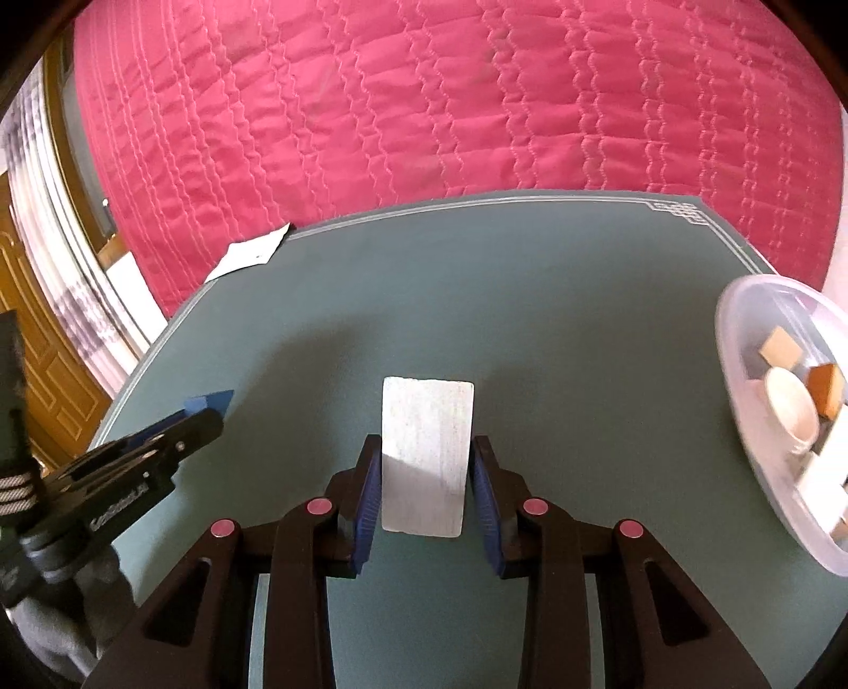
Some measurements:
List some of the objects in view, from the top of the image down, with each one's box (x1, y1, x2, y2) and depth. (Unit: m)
white paper: [204, 224, 290, 282], 0.443 m
white paper: [382, 377, 474, 537], 0.105 m

